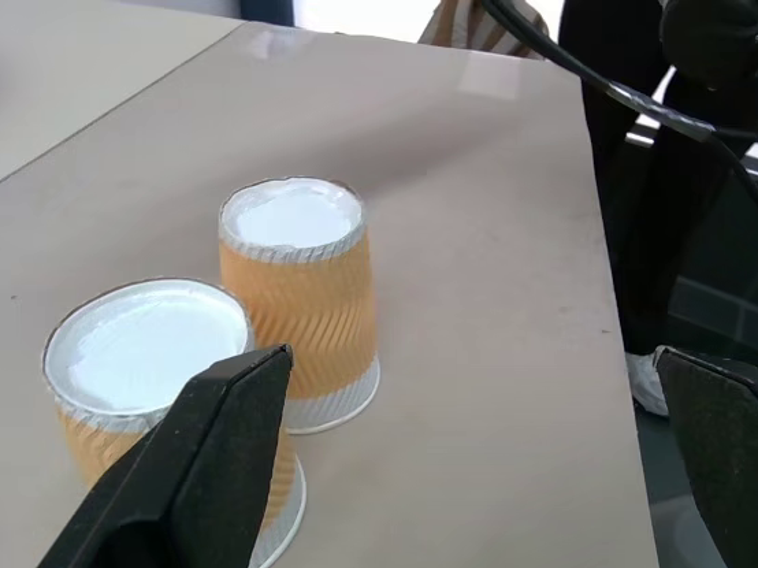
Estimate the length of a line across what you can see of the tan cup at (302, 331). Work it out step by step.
Real span ≈ 10.2 cm
Edge pixels: (286, 180), (313, 432)
Apparent span = sqrt((313 - 286)^2 + (432 - 180)^2) = 253 px
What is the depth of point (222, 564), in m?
0.069
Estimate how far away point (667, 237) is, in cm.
112.4
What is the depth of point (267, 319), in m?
0.190
